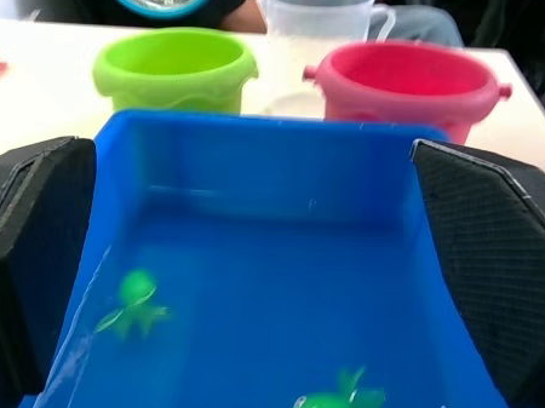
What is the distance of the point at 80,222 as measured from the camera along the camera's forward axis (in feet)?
0.275

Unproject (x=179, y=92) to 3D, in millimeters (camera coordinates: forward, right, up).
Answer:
(318, -64, 77)

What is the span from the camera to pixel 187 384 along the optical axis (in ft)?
0.733

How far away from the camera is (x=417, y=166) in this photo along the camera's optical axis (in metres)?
0.102

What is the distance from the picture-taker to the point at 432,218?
0.315 feet

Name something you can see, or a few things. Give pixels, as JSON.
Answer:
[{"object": "clear cup", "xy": [321, 13]}]

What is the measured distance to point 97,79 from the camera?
310 millimetres

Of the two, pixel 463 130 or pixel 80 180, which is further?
pixel 463 130

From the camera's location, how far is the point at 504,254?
0.073 metres

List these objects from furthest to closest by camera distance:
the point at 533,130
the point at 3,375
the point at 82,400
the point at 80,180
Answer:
the point at 533,130 → the point at 82,400 → the point at 80,180 → the point at 3,375

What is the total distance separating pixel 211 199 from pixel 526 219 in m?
0.266

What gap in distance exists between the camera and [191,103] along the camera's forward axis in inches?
12.87

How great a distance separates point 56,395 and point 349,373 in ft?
0.437

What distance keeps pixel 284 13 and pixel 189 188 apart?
22.2 cm

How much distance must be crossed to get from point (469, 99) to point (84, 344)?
26.4 cm

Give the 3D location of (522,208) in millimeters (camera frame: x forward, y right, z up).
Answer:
(70, 35, -1)

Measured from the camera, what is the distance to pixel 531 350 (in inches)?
2.72

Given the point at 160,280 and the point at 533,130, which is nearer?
the point at 160,280
